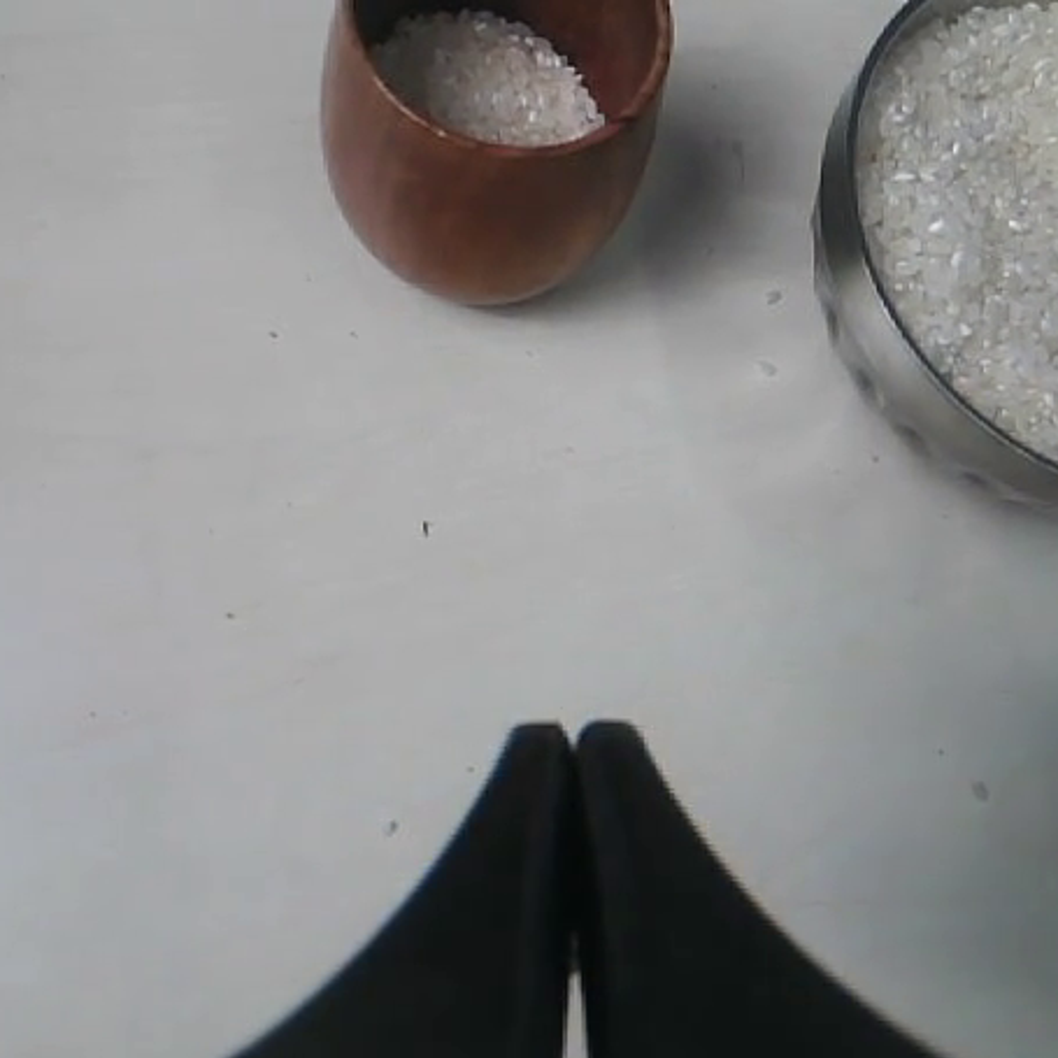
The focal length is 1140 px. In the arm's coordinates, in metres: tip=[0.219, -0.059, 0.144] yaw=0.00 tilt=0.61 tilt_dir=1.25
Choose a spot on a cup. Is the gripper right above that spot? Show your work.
Cup: at (482, 196)
Spot straight below the gripper: (420, 781)
Gap right in the picture ~ 0.002 m
Gap up in the picture ~ 0.117 m
Picture right, in the arm's axes = (cos(yaw), sin(yaw)) = (cos(0.00), sin(0.00)) = (1.000, 0.000)
Picture up, in the arm's axes = (-sin(yaw), cos(yaw)) = (0.000, 1.000)
Move = gap right * picture right + gap up * picture up = 0.002 * (1.000, 0.000) + 0.117 * (0.000, 1.000) = (0.002, 0.117) m
Goal = tip + move = (0.219, -0.059) + (0.002, 0.117) = (0.221, 0.058) m
Distance to move = sqrt(0.002**2 + 0.117**2) = 0.117 m
Lined up (within 0.02 m)? 0.117 >= 0.02, so no
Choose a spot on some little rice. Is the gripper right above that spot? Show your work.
Little rice: at (496, 70)
Spot straight below the gripper: (420, 781)
Gap right in the picture ~ 0.010 m
Gap up in the picture ~ 0.168 m
Picture right, in the arm's axes = (cos(yaw), sin(yaw)) = (cos(0.00), sin(0.00)) = (1.000, 0.000)
Picture up, in the arm's axes = (-sin(yaw), cos(yaw)) = (0.000, 1.000)
Move = gap right * picture right + gap up * picture up = 0.010 * (1.000, 0.000) + 0.168 * (0.000, 1.000) = (0.010, 0.168) m
Goal = tip + move = (0.219, -0.059) + (0.010, 0.168) = (0.229, 0.109) m
Distance to move = sqrt(0.010**2 + 0.168**2) = 0.168 m
Lined up (within 0.02 m)? 0.168 >= 0.02, so no
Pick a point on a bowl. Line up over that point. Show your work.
Bowl: at (870, 338)
Spot straight below the gripper: (420, 781)
Gap right in the picture ~ 0.091 m
Gap up in the picture ~ 0.098 m
Picture right, in the arm's axes = (cos(yaw), sin(yaw)) = (cos(0.00), sin(0.00)) = (1.000, 0.000)
Picture up, in the arm's axes = (-sin(yaw), cos(yaw)) = (0.000, 1.000)
Move = gap right * picture right + gap up * picture up = 0.091 * (1.000, 0.000) + 0.098 * (0.000, 1.000) = (0.091, 0.098) m
Goal = tip + move = (0.219, -0.059) + (0.091, 0.098) = (0.310, 0.039) m
Distance to move = sqrt(0.091**2 + 0.098**2) = 0.134 m
Lined up to begin with (within 0.02 m)? 0.134 >= 0.02, so no
